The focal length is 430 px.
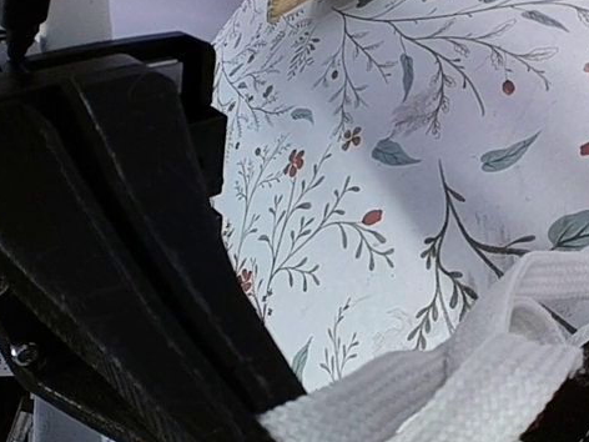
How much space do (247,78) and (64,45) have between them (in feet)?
0.99

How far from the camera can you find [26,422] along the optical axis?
618 mm

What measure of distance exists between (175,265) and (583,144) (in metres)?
0.14

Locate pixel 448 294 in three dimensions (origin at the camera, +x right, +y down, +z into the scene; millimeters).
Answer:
(57, 27, 148)

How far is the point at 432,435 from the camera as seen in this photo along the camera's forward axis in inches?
1.96

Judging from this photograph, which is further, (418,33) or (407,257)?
(418,33)

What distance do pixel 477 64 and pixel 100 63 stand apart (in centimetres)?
16.4

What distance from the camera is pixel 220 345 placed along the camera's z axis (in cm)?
5.3

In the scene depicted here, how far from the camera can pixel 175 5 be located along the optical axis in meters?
0.55

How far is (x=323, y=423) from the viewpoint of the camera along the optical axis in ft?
0.17

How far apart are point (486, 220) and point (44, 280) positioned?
0.14m

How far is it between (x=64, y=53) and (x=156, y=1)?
0.55 meters

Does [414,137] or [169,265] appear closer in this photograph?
[169,265]

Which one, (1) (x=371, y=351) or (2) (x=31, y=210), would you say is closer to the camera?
(2) (x=31, y=210)

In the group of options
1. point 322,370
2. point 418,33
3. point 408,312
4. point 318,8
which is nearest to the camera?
point 408,312

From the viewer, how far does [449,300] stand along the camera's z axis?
0.482 ft

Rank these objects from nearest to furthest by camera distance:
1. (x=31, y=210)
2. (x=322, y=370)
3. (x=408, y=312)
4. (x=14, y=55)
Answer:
(x=31, y=210) < (x=14, y=55) < (x=408, y=312) < (x=322, y=370)

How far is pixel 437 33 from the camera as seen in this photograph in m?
0.20

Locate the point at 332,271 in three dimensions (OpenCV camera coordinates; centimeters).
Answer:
(1.8, 2.4, 20.0)

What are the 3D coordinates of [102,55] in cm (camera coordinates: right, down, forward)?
(-4.5, -3.8, 8.7)

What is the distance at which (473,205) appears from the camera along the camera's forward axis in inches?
6.03

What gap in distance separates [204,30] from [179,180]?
599mm

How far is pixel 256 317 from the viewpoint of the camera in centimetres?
5.6
